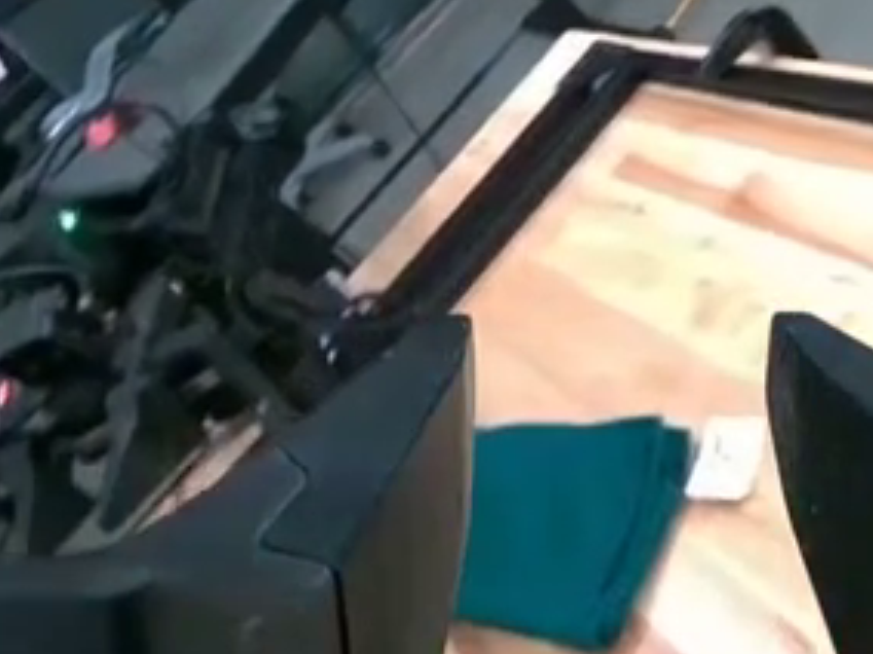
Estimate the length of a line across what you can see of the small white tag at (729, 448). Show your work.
Physical size ≈ 4.6 cm
Edge pixels: (717, 498), (737, 418)
Apparent size = √((737 - 717)² + (498 - 418)²) = 82 px
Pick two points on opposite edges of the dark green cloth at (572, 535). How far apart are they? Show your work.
Physical size ≈ 12.3 cm
Edge pixels: (561, 644), (584, 426)
Apparent size = √((584 - 561)² + (644 - 426)²) = 219 px
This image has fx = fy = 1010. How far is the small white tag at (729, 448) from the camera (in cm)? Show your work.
Distance = focal length · physical size / apparent size = 1010 · 4.6 / 82 = 56.7 cm
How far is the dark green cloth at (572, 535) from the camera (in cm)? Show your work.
Distance = focal length · physical size / apparent size = 1010 · 12.3 / 219 = 56.7 cm
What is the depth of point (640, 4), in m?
2.974
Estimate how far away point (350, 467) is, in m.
0.071
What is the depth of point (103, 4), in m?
1.761
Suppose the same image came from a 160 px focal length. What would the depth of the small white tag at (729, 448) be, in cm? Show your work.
Distance = focal length · physical size / apparent size = 160 · 4.6 / 82 = 9.0 cm
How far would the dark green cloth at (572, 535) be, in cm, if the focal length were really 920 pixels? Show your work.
Distance = focal length · physical size / apparent size = 920 · 12.3 / 219 = 51.7 cm
